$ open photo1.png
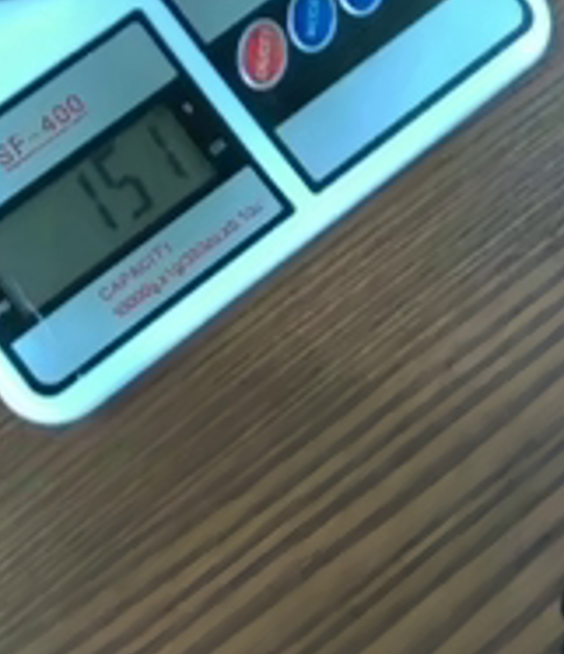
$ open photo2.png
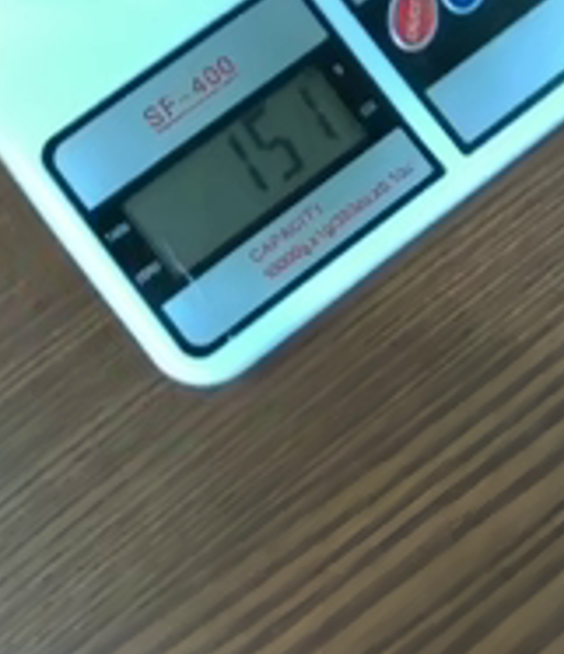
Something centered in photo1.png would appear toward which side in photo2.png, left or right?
right
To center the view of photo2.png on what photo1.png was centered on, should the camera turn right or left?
right
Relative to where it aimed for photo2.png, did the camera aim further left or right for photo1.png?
right
